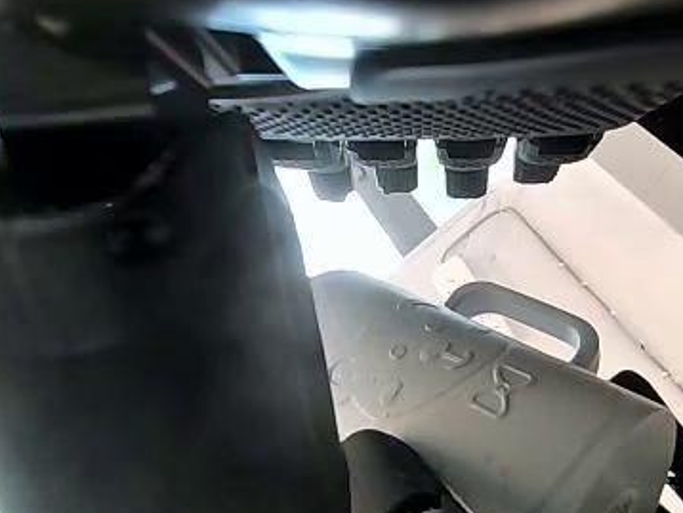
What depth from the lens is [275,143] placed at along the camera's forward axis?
10.6 centimetres

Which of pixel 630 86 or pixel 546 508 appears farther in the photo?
pixel 546 508

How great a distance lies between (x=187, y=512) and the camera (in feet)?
0.181

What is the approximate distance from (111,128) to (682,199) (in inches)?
14.88

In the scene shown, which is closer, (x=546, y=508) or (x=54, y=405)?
(x=54, y=405)

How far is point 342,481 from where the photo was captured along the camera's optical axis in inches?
2.73

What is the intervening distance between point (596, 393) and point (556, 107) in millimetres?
71

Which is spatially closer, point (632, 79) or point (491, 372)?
point (632, 79)

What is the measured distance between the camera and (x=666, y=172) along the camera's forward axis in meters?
0.358

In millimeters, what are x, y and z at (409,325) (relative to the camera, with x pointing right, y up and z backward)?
(17, -18, -149)

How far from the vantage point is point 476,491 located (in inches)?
4.33

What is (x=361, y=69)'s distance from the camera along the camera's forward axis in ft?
0.187

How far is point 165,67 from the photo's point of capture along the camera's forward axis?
54mm

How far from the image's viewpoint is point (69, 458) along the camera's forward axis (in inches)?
2.04

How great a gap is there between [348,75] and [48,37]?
2.5 cm

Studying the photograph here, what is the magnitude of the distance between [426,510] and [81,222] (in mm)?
77

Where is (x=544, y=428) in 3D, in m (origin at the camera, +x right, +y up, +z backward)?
(0.041, -0.035, -0.111)

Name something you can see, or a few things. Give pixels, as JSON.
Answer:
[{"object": "cup handle", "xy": [529, 317]}]
